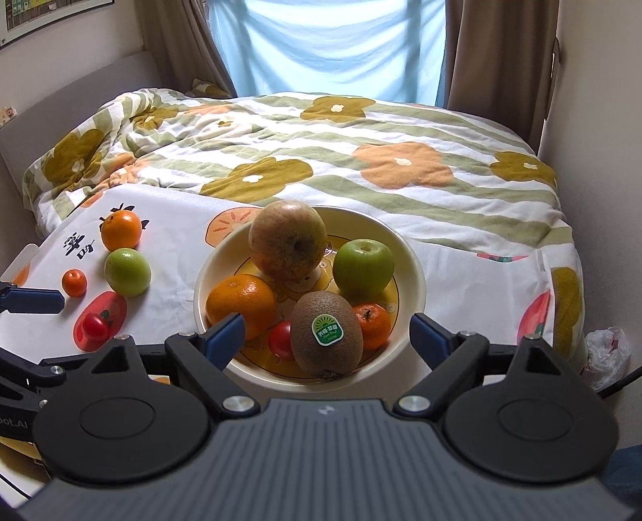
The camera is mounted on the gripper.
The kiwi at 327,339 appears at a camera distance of 18.5 cm.
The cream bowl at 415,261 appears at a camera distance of 25.8 cm.
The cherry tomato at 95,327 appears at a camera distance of 23.3 cm.
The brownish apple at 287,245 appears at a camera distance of 24.9 cm.
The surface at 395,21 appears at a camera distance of 111.7 cm.
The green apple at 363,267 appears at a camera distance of 24.2 cm.
